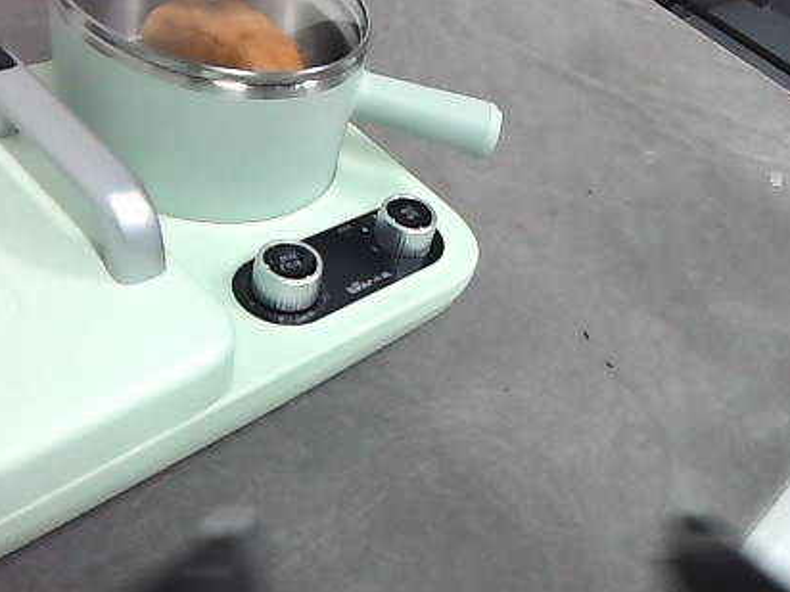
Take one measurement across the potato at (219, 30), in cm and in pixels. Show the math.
Actual size ≈ 7.3 cm
Endpoints: (145, 22), (295, 40)
Apparent size = √((295 - 145)² + (40 - 22)²) = 151 px
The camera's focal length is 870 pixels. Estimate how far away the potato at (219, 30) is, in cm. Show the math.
Depth = focal length × actual size / apparent size = 870 × 7.3 / 151 = 42.1 cm
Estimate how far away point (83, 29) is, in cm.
39.4
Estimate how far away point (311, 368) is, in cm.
42.2
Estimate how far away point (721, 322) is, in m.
0.628
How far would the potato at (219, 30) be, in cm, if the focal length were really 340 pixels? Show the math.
Depth = focal length × actual size / apparent size = 340 × 7.3 / 151 = 16.4 cm
